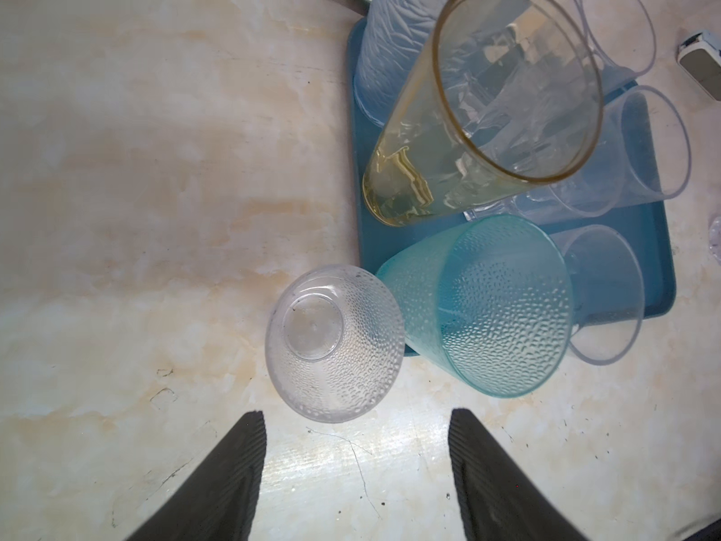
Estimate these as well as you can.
how far away is the spot at pixel (148,178) from the camera in this shot
Give it in mm. A rough figure will do. Leave out the unit. 195
depth of the spot at pixel (324,156)
Give it in mm. A rough figure will do. Leave out the unit. 238
From the camera's viewpoint, is the spot at pixel (408,106) closer in than the spot at pixel (513,263)? yes
What's the z-distance of the spot at pixel (199,57) from the camera in mm? A rough figure will do. Leave out the unit. 211
Find which of the spot at pixel (21,260) and the spot at pixel (663,279) lies farther from the camera. spot at pixel (663,279)
Find the real distance, not the image one, between the spot at pixel (148,178) and the spot at pixel (21,260). Give it in mm. A rough figure will do. Leave out the unit. 80
